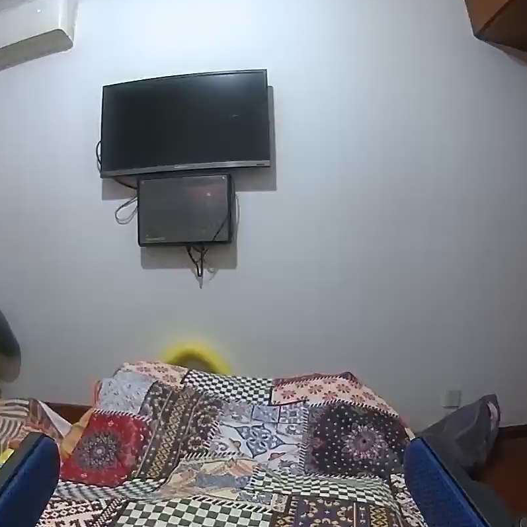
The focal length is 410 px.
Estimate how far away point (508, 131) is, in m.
1.44
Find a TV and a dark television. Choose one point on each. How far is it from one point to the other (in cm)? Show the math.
TV: pixel (205, 121), depth: about 153.4 cm
Dark television: pixel (180, 210), depth: about 161.1 cm
Offset in the image plane: about 38.7 cm
Depth offset = 161.1 - 153.4 = 7.7 cm
Straight-line distance = sqrt(offset in the image plane^2 + depth offset^2) = sqrt(38.7^2 + 7.7^2) = 39.5 cm
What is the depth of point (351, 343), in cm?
171.5
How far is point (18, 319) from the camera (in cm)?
185.2
